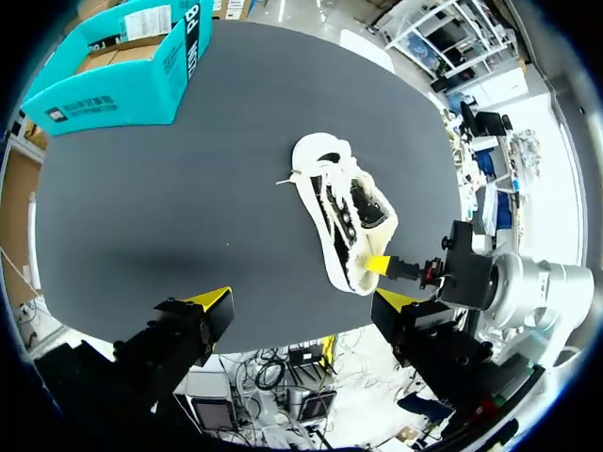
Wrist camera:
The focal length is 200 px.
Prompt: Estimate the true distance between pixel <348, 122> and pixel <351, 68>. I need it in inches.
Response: ~8.1 inches

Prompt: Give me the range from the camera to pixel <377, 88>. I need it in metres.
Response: ~0.420 metres

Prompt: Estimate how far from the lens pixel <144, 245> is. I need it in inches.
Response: ~8.3 inches

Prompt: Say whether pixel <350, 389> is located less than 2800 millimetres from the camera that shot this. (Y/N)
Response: Y

